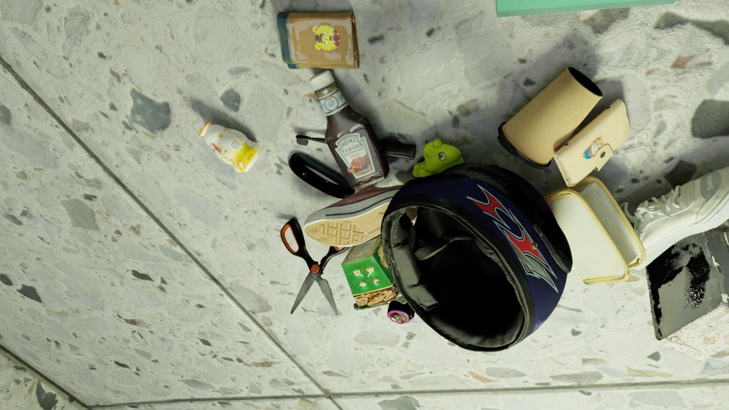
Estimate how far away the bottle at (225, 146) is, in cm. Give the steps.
Edges: (203, 127), (254, 162)
Actual size across the line of sight: about 11.4 cm
Apparent size = sqrt((254 - 203)^2 + (162 - 127)^2) = 62 px
Focal length: about 520 px
Depth = focal length * actual size / apparent size = 520 * 11.4 / 62 = 95.6 cm
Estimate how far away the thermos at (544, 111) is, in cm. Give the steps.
Edges: (581, 72), (515, 156)
Actual size across the line of sight: about 15.1 cm
Apparent size = sqrt((581 - 515)^2 + (156 - 72)^2) = 107 px
Depth = focal length * actual size / apparent size = 520 * 15.1 / 107 = 73.4 cm
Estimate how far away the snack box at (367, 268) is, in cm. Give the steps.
Edges: (359, 244), (380, 305)
Actual size across the line of sight: about 12.9 cm
Apparent size = sqrt((380 - 359)^2 + (305 - 244)^2) = 65 px
Depth = focal length * actual size / apparent size = 520 * 12.9 / 65 = 103.2 cm
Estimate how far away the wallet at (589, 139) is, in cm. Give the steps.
Edges: (561, 173), (627, 116)
Actual size across the line of sight: about 12.5 cm
Apparent size = sqrt((627 - 561)^2 + (173 - 116)^2) = 87 px
Depth = focal length * actual size / apparent size = 520 * 12.5 / 87 = 74.7 cm
